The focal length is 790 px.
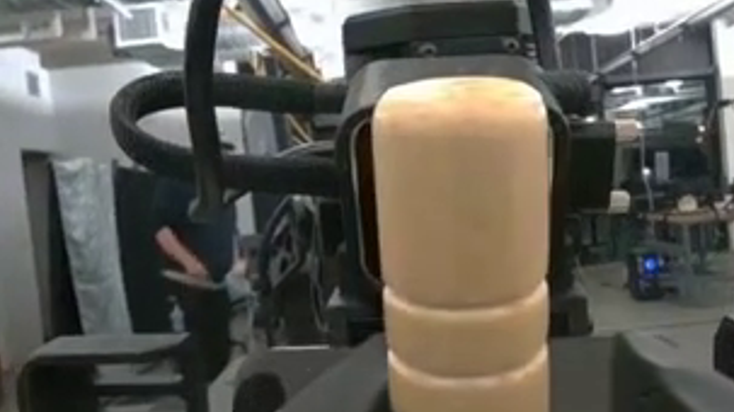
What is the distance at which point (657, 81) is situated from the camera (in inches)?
234.20

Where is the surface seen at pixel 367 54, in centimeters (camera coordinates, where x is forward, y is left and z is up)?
(23.8, -0.1, 4.5)

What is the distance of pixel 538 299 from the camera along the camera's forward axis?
0.256ft

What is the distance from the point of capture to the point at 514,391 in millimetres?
79

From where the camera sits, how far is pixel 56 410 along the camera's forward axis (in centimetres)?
17.0

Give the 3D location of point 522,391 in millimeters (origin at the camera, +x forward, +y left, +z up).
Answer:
(79, -16, -19)

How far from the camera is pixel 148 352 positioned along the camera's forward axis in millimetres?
169

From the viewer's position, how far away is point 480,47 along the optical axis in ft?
0.746

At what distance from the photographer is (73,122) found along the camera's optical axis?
6067 millimetres

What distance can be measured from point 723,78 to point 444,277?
644.4 cm

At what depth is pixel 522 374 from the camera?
7.9cm

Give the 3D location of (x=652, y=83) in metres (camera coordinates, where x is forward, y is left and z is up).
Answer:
(5.973, -2.246, 0.955)

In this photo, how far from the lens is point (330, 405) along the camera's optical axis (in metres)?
0.079
